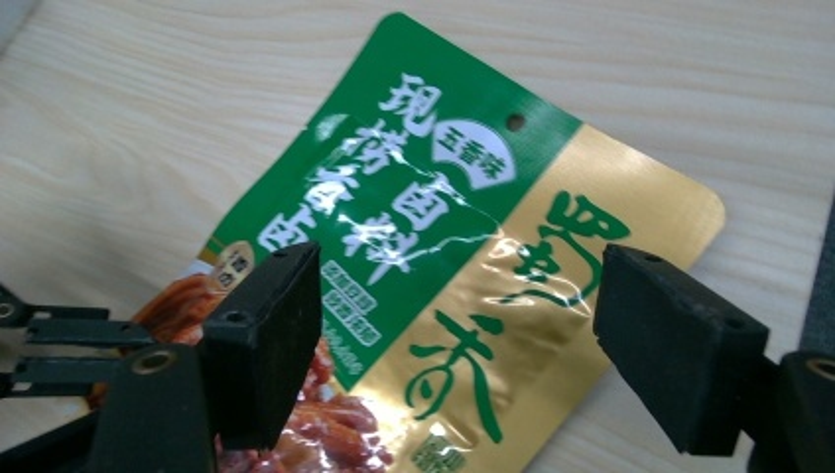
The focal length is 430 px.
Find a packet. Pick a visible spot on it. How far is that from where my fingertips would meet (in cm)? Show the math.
Where the fingertips would meet: pixel (450, 261), depth ≈ 11.2 cm
Packet: pixel (461, 194), depth ≈ 17.0 cm
Ahead = object depth - fingertip depth = 17.0 - 11.2 = 5.8 cm
Right of the fingertips ≈ 0.9 cm
Down from the fingertips ≈ -2.3 cm
Total distance = √(ahead² + right² + down²) = √(5.8² + 0.9² + (-2.3)²) = 6.3 cm
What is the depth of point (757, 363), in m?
0.065
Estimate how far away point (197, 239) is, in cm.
20.3
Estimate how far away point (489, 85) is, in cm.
17.8
